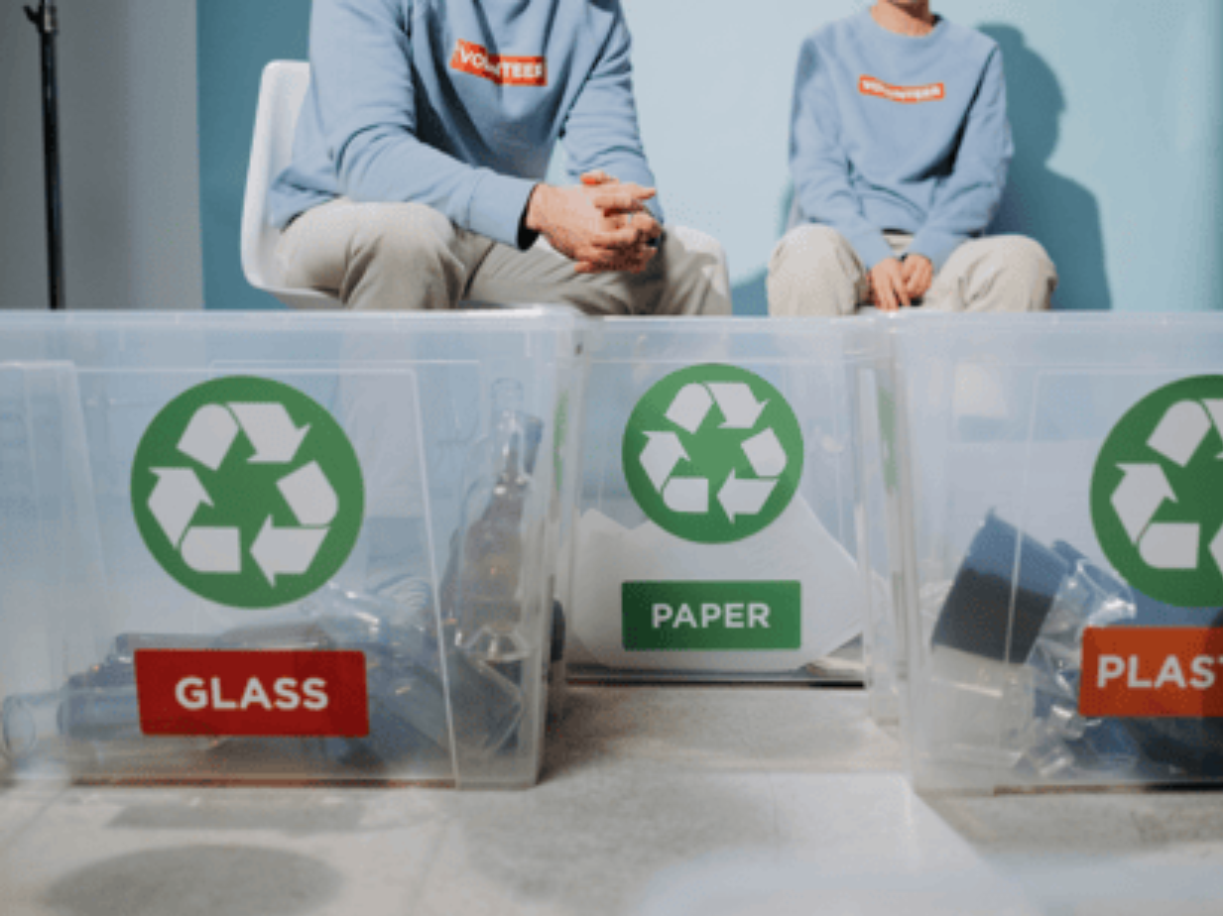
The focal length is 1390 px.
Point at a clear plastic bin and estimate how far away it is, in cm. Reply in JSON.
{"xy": [727, 501], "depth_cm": 120.0}
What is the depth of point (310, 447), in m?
1.004
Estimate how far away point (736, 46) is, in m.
2.428
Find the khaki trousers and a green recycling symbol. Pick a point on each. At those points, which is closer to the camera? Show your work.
Khaki trousers: at (474, 266), depth ~ 158.6 cm
Green recycling symbol: at (248, 492), depth ~ 100.4 cm
Compare the depths: 100.4 < 158.6
Answer: green recycling symbol
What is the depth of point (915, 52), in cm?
218.3
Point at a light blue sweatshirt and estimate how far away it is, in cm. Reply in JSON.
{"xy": [900, 135], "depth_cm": 214.6}
